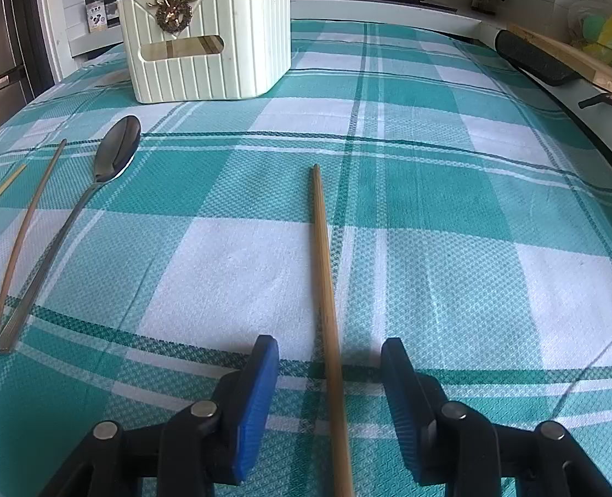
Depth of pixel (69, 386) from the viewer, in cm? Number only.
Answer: 11.1
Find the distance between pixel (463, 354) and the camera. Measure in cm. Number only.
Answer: 12.0
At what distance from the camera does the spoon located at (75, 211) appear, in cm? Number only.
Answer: 18.9
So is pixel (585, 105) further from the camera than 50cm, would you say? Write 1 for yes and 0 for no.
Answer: 0
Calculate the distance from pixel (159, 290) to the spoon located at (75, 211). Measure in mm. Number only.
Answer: 107
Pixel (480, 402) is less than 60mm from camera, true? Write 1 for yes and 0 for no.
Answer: 0
